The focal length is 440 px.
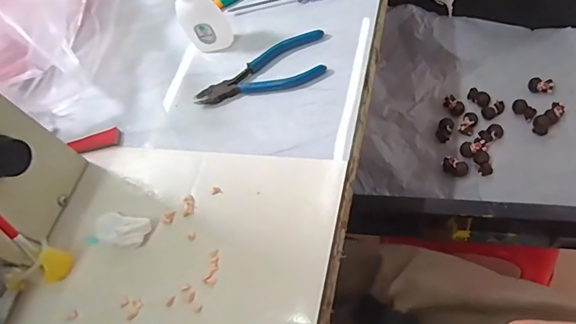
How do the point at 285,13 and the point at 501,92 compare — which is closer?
the point at 285,13

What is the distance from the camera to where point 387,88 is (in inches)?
30.02

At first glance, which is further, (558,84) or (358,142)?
(558,84)

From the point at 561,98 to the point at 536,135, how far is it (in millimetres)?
82

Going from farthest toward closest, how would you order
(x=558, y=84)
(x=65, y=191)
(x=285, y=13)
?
1. (x=558, y=84)
2. (x=285, y=13)
3. (x=65, y=191)

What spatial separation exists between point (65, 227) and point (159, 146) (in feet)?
0.335

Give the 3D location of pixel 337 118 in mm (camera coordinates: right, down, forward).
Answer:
(47, -40, 399)

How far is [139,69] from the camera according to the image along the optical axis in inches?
20.26

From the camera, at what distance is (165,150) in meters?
0.433

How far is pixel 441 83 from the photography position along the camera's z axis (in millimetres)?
734

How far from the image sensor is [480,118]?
68.6 centimetres

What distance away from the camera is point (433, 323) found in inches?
15.58

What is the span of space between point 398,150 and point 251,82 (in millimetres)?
341

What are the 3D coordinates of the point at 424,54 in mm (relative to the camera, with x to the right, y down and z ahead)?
(244, -192, 743)

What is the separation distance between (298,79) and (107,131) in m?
0.190

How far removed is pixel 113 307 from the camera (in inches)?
14.63

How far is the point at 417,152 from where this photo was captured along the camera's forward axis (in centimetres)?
69.1

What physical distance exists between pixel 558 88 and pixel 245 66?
53.1 cm

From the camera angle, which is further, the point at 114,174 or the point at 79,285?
the point at 114,174

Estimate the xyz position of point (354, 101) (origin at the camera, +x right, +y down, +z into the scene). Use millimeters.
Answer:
(63, -58, 405)

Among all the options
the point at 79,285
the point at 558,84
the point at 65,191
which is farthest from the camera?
the point at 558,84

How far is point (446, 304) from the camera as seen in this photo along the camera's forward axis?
15.66 inches

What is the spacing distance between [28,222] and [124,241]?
0.264ft
